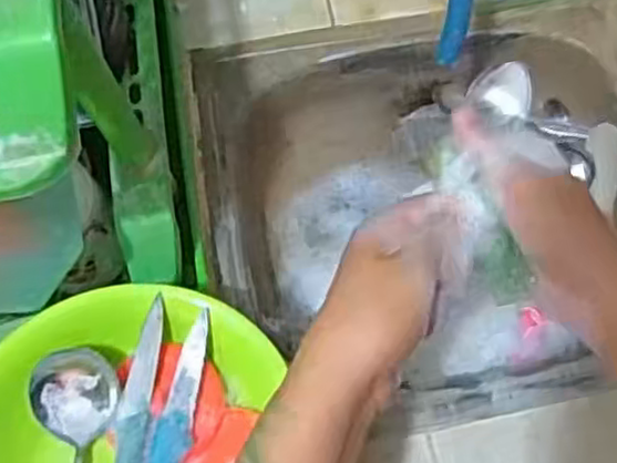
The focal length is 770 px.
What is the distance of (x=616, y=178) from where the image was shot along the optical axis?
743 millimetres

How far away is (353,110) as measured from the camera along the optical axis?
79.4cm

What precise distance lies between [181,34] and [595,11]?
42.0cm

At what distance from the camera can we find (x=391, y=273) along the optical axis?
0.407 meters

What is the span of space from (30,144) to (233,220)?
310mm

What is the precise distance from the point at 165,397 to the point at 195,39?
14.59 inches

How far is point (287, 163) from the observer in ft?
2.553

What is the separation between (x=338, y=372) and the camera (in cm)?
38.9

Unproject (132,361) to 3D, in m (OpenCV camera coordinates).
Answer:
(-0.117, 0.085, 0.549)

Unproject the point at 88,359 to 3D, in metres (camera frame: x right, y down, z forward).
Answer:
(-0.146, 0.083, 0.548)

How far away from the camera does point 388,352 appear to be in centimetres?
39.8

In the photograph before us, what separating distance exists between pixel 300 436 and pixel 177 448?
0.184 m

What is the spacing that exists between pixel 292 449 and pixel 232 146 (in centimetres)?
39.6

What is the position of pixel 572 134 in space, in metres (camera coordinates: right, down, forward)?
(0.277, -0.102, 0.775)

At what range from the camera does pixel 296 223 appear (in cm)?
78.0

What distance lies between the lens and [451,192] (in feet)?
1.474

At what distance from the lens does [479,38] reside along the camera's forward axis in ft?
2.529

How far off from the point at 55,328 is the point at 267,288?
0.722ft
